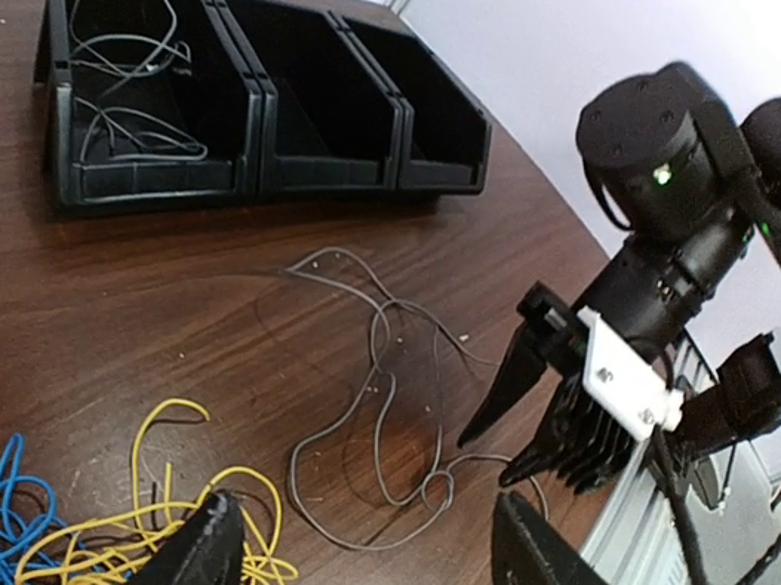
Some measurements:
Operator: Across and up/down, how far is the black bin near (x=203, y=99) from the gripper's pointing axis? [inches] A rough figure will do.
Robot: Left 4 inches; up 2 inches.
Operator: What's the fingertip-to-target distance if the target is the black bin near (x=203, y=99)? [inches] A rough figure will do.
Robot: Approximately 12 inches.
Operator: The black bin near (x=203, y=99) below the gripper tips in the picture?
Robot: No.
